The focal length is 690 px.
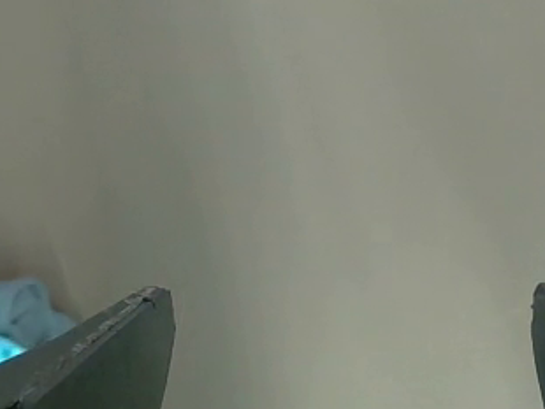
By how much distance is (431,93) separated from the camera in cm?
41.8

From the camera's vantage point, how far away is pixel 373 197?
411 mm

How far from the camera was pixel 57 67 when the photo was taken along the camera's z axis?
42.2cm

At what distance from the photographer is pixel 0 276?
0.408 meters

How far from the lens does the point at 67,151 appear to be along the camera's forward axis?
41.6 centimetres

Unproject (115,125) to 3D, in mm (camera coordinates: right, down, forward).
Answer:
(-92, -47, 417)

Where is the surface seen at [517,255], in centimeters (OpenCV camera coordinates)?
(15.0, 3.1, 40.6)

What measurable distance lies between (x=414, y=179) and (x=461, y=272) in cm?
6.3

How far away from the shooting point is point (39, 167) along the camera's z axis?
1.362 feet

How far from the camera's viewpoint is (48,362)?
0.342 feet

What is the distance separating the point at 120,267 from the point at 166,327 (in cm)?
26.7

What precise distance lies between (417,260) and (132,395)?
11.90 inches

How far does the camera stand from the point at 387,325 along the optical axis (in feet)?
1.318

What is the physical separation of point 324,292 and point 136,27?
7.68 inches

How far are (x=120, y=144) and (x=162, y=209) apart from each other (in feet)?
0.151

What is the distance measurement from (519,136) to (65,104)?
275 millimetres

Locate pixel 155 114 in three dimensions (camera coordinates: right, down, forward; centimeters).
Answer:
(-6.8, -5.3, 41.8)

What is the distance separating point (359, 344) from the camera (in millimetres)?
401
